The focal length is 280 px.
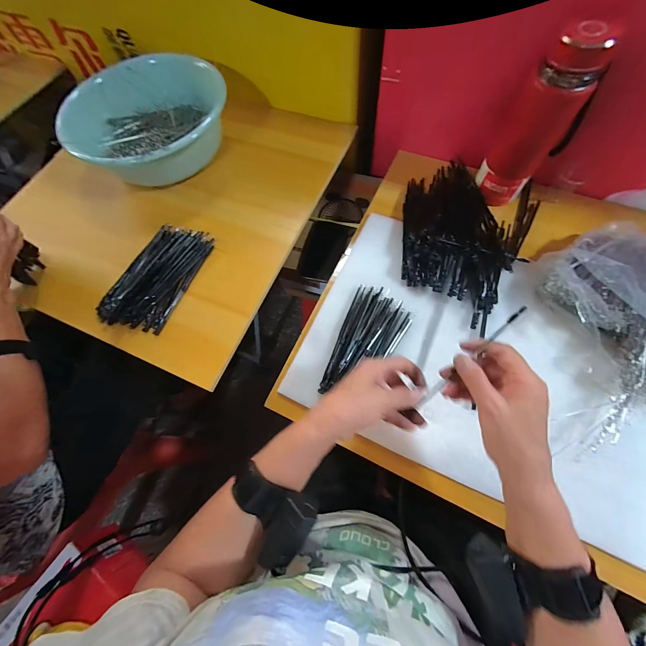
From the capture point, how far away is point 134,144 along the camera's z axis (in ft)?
2.003

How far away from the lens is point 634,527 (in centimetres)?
35.9

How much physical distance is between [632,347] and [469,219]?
0.296 metres

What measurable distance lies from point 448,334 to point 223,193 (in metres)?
0.551

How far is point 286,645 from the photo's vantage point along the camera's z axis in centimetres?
19.6

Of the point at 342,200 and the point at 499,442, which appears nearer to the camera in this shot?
the point at 499,442

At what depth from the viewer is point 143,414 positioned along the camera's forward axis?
104.3 cm

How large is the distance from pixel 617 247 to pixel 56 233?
132.8 cm

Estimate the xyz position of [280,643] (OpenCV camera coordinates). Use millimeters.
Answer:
(-30, 225, 196)

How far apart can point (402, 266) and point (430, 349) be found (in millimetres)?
159

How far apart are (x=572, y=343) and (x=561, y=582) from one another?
0.327 m

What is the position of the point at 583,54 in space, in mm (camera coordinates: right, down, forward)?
(345, -355, 370)

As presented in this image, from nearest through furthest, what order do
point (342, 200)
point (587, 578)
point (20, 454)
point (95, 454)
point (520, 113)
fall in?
point (587, 578)
point (20, 454)
point (520, 113)
point (342, 200)
point (95, 454)

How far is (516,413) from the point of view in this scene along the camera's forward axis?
271 mm

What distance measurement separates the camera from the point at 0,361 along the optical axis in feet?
1.406

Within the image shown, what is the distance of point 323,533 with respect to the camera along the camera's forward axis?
0.377 metres

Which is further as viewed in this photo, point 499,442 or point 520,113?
point 520,113

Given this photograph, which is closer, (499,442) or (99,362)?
(499,442)

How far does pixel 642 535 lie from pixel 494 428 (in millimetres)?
297

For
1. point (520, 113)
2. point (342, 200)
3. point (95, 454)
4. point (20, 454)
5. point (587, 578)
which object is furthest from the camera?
point (95, 454)

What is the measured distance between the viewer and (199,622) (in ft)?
0.715

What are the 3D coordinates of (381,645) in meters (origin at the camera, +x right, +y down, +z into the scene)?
(0.045, 0.246, 0.214)

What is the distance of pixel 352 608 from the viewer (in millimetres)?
239
